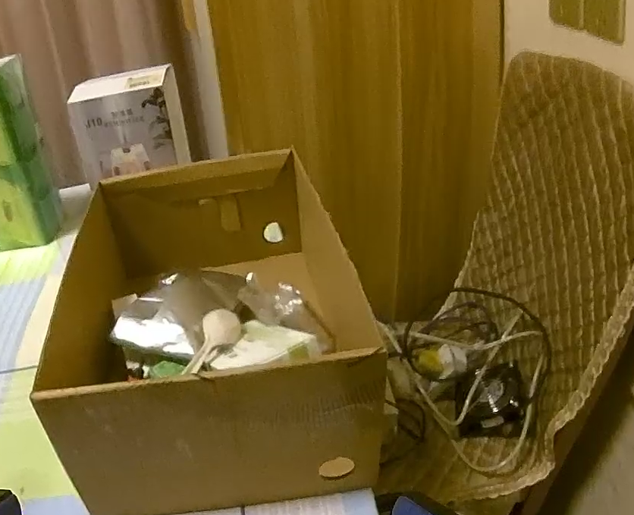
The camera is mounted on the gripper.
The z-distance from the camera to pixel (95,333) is 452 millimetres.
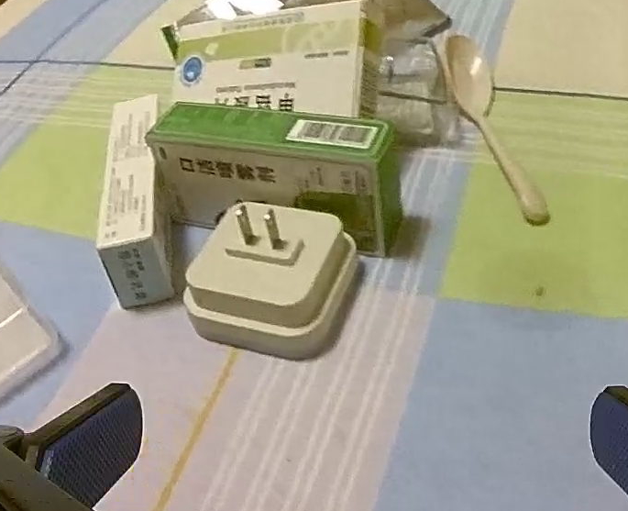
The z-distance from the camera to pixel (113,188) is 315 millimetres.
